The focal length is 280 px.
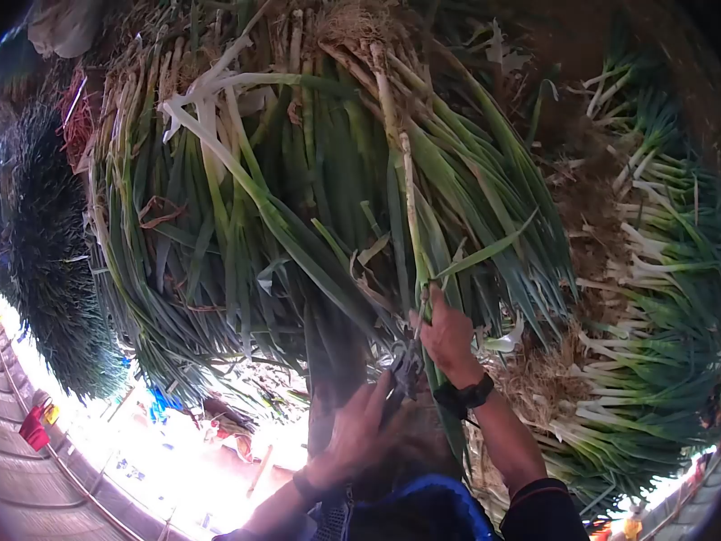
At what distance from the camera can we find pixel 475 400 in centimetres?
34.8

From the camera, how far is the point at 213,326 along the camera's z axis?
0.631 metres

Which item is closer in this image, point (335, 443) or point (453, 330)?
point (335, 443)

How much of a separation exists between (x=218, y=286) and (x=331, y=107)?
47.5cm

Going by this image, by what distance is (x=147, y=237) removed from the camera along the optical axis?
508mm

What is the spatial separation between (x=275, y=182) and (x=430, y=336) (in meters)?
0.440

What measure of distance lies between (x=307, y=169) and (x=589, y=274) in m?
0.914

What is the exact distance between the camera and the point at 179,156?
1.555 feet

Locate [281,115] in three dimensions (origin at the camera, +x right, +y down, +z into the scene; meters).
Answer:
(-0.164, -0.327, 0.500)

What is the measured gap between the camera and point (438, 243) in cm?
53.6

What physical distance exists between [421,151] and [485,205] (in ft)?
0.572

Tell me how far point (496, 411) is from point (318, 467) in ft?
0.892

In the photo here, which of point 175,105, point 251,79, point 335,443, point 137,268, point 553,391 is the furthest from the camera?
point 553,391

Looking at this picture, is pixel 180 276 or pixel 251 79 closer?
pixel 251 79

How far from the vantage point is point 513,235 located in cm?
53.4

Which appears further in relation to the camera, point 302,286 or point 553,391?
point 553,391

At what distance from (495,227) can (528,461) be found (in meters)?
0.456

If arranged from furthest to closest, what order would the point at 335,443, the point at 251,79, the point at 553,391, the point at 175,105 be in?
the point at 553,391 → the point at 251,79 → the point at 175,105 → the point at 335,443

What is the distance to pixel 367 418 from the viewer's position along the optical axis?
0.330 meters

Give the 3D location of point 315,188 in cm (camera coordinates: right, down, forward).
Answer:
(-8.9, -16.4, 53.2)

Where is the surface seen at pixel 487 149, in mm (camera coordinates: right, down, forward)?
(296, -281, 554)

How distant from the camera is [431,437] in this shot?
0.479 metres

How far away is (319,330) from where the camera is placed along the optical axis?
66.2cm
